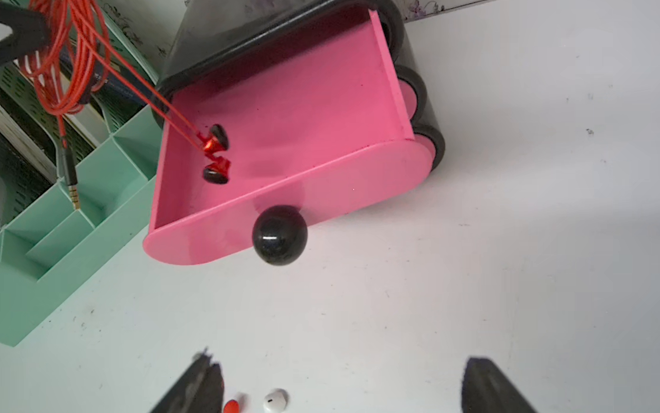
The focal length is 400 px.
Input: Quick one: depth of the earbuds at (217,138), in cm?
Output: 27.9 cm.
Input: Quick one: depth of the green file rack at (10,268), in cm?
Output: 45.5 cm.
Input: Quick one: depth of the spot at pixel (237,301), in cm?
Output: 38.9 cm.
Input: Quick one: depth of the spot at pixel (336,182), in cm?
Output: 22.1 cm.
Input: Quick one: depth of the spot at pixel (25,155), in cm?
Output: 55.2 cm.
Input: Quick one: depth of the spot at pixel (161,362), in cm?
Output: 39.3 cm.
